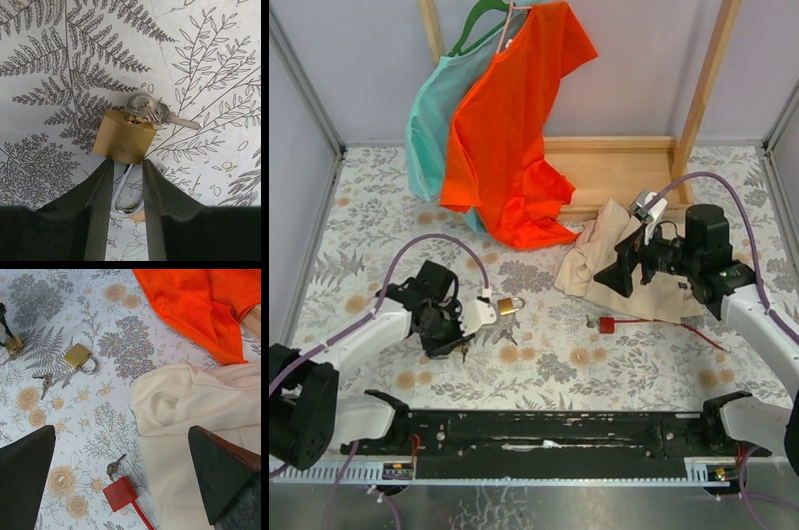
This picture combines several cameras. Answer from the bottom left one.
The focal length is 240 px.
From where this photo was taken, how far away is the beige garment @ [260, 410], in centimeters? Around 22.9 cm
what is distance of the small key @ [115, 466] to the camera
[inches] Around 12.4 in
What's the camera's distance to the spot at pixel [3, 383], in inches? Around 15.7 in
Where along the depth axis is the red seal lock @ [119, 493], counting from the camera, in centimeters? Around 28.3 cm
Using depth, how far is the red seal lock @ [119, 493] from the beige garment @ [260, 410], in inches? Around 7.1 in
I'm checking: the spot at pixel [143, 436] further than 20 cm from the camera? Yes
